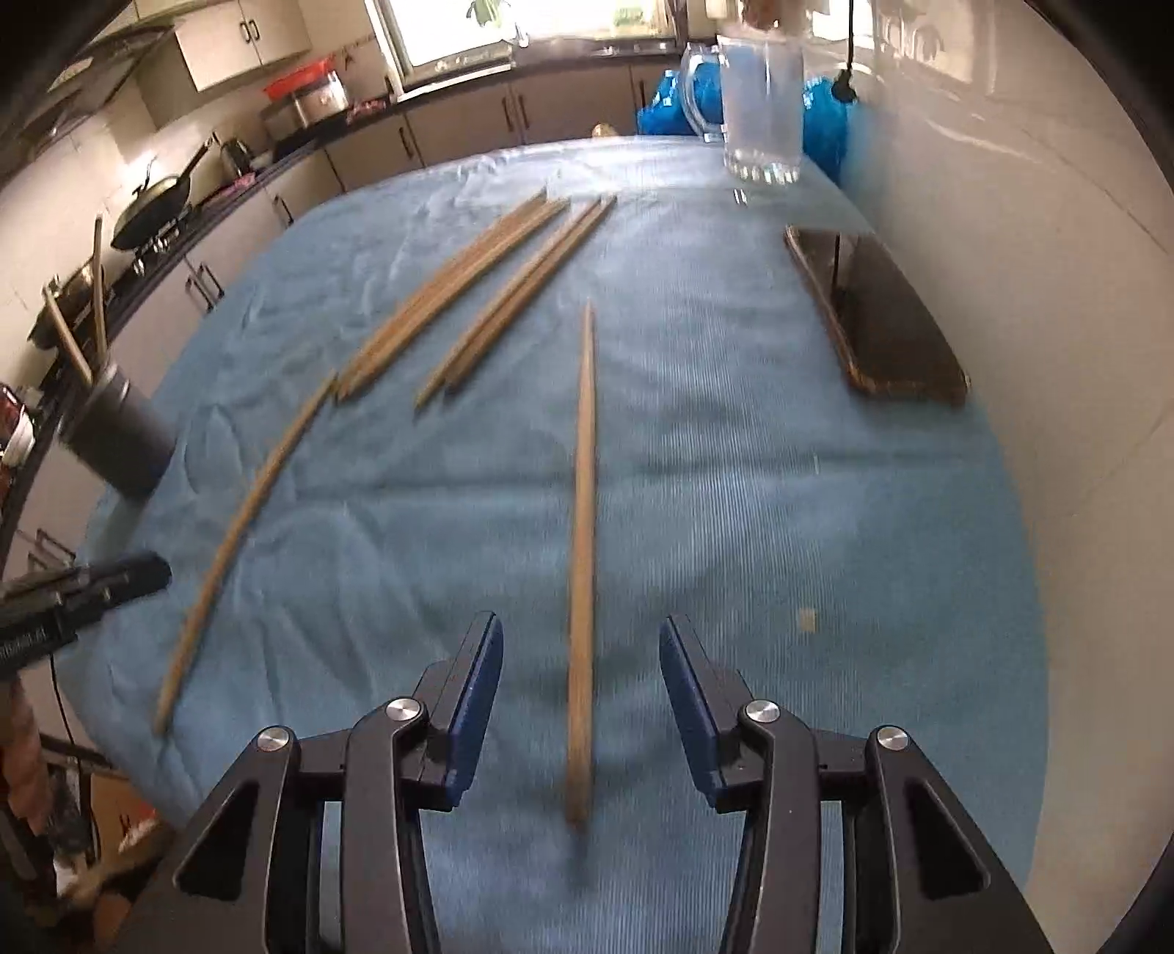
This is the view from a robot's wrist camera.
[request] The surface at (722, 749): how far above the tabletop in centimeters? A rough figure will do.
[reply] Its height is 6 cm.
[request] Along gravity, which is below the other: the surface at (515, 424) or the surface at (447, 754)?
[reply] The surface at (515, 424) is lower.
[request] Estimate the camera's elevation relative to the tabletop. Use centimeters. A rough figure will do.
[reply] The camera is at 15 cm.
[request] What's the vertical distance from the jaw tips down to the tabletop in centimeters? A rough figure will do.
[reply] The tips are 2 cm up.
